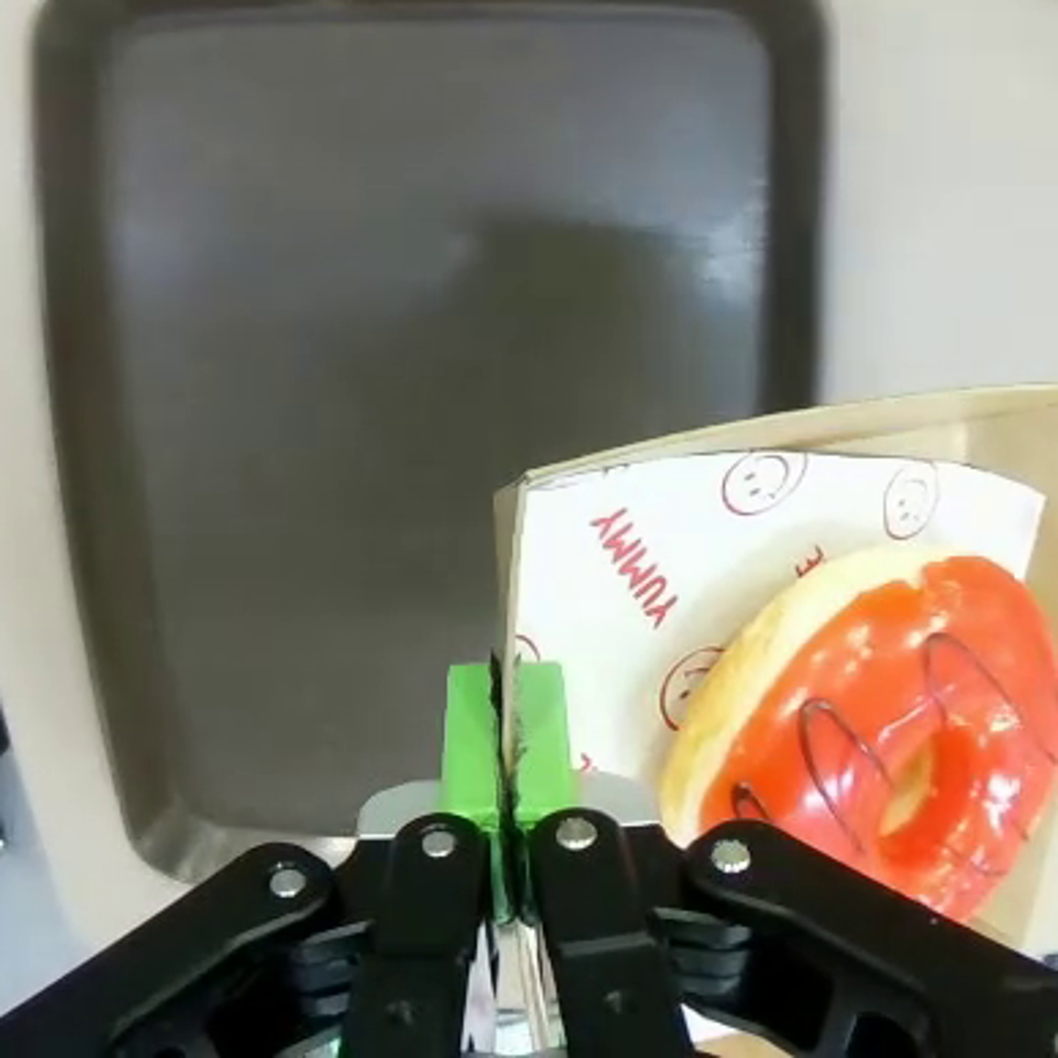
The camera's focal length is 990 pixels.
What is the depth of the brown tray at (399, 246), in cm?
37.5
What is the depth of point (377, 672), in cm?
39.6
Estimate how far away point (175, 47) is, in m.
0.334
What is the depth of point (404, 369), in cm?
36.5
